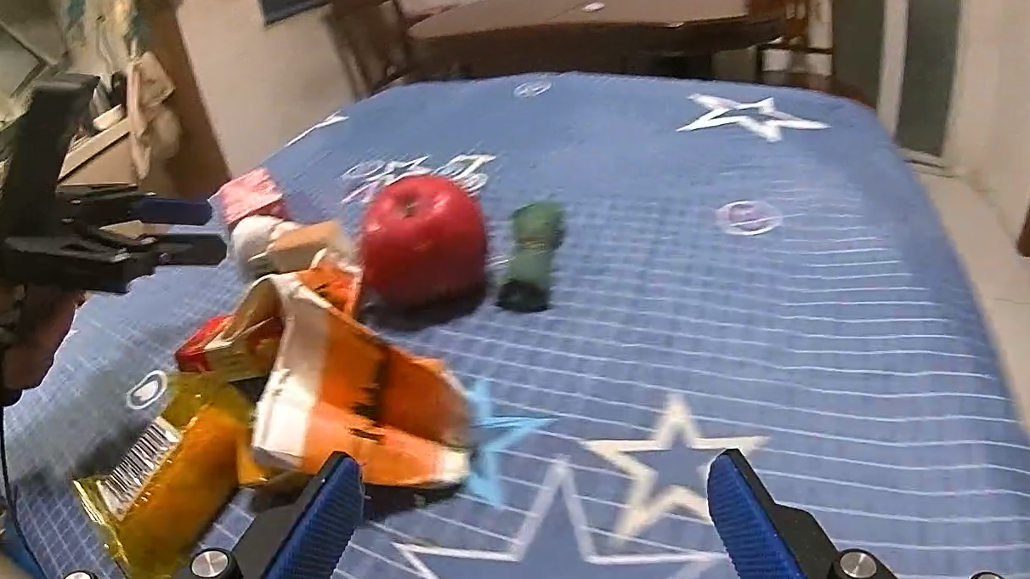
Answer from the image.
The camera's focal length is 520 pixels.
Quick check: the red apple wider than 4 centimeters?
(a) Yes
(b) No
a
distance from camera to the red apple?
(a) 15.2 centimeters
(b) 27.9 centimeters
(c) 94.3 centimeters
(d) 51.3 centimeters
b
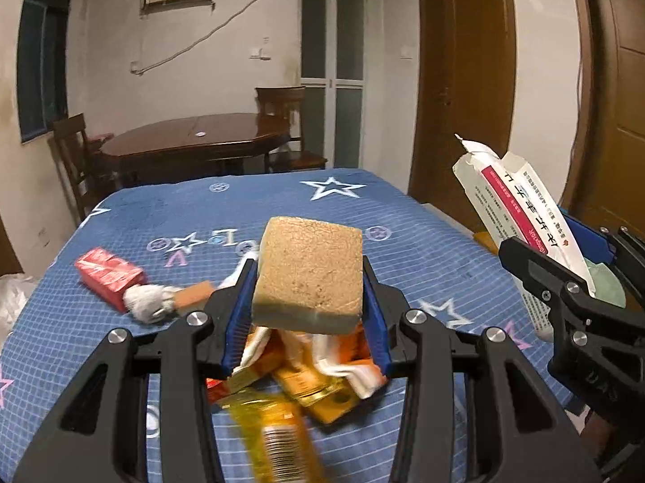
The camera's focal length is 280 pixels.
Quick check: the tan sponge wider than 8.9 centimeters?
(a) Yes
(b) No
b
distance from camera to the tan sponge?
(a) 17.7 centimeters
(b) 5.0 centimeters
(c) 33.4 centimeters
(d) 9.4 centimeters
d
